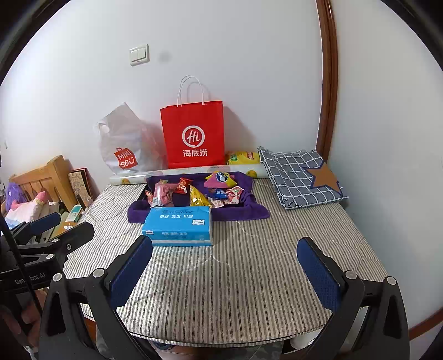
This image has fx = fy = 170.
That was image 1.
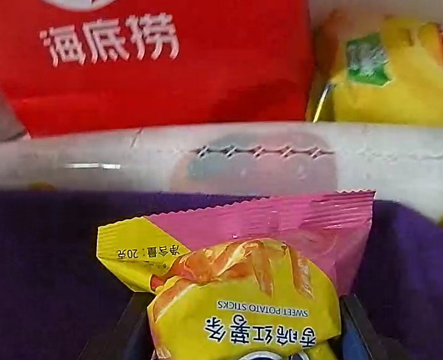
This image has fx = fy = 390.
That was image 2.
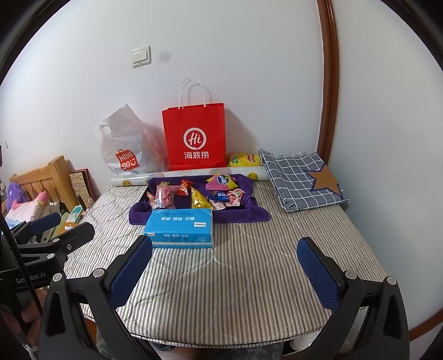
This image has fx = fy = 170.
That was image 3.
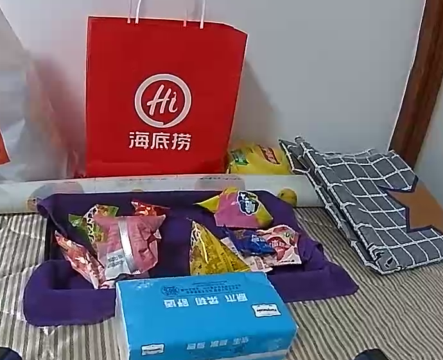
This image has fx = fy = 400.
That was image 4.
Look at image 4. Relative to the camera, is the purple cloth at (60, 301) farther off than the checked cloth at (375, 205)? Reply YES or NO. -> NO
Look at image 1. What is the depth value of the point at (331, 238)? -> Estimated at 14.4 inches.
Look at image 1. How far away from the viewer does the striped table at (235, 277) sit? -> It's about 11.9 inches away.
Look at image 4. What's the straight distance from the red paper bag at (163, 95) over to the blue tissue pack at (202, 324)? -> Best guess: 14.3 inches.
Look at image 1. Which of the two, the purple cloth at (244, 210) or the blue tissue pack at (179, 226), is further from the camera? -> The farther one is the purple cloth.
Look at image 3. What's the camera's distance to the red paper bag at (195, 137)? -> 23.5 inches or so.
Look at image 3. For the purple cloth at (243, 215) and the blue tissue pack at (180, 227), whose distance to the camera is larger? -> The more distant is the purple cloth.
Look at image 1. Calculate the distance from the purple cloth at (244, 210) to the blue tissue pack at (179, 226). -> I get 6.7 inches.
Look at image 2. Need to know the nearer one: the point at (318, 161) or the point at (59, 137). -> Pretty sure it's the point at (318, 161).
